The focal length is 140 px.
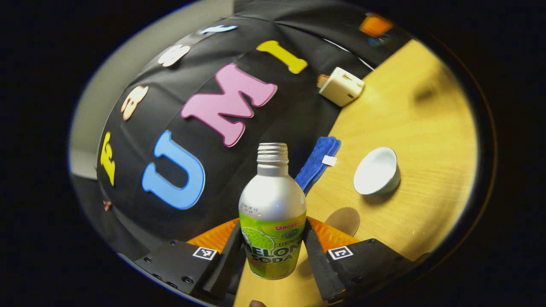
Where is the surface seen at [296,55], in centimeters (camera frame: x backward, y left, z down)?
(-52.8, -12.6, -61.4)

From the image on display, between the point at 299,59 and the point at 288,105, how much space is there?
333mm

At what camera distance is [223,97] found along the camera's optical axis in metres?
0.50

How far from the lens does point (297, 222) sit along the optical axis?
94 mm

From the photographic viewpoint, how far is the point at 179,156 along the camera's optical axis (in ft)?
1.57

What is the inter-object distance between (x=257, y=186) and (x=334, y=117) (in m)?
0.62

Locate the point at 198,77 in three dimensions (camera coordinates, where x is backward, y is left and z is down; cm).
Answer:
(-48.5, 35.8, -43.7)

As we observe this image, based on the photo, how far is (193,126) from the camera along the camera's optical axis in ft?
1.61

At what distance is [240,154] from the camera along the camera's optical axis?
1.693 ft

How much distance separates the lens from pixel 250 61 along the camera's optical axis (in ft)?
1.69

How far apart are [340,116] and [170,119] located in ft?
2.65

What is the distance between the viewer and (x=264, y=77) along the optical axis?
522 millimetres

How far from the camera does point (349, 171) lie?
329 millimetres

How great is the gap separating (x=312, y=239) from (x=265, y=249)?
41mm

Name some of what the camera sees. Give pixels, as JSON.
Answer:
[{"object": "round brown coaster", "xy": [342, 221]}, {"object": "white teacup", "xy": [378, 170]}]
